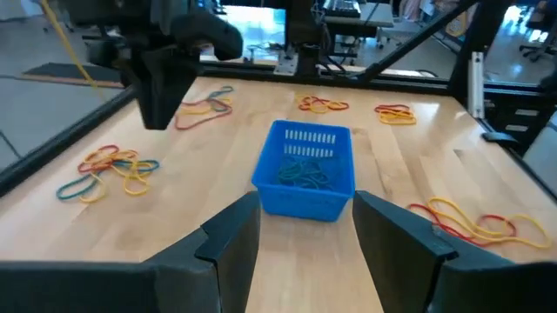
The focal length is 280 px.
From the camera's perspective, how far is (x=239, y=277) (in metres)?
0.076

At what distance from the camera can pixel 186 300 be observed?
0.045 meters

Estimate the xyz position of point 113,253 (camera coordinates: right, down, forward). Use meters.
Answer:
(-0.176, 0.099, 0.295)

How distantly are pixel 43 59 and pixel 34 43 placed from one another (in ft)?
2.717

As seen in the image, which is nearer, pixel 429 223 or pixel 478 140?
pixel 429 223

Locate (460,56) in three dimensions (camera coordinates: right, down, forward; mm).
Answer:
(407, -234, 631)

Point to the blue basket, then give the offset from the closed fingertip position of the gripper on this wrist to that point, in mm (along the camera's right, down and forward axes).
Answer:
(305,165), offset (27, -10, 311)

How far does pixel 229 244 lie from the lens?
0.066 metres

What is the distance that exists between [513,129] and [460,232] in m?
0.530

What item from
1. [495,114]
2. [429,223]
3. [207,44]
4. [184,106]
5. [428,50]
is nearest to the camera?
[429,223]

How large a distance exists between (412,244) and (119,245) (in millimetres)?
320

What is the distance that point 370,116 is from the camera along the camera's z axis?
0.573 metres

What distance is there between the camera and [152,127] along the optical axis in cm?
30.3

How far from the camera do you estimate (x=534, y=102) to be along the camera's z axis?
2.134 ft

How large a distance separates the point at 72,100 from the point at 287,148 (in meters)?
2.858

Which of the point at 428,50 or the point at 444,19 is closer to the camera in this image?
the point at 444,19

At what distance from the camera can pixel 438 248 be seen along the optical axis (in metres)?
0.063

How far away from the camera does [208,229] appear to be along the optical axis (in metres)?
0.073
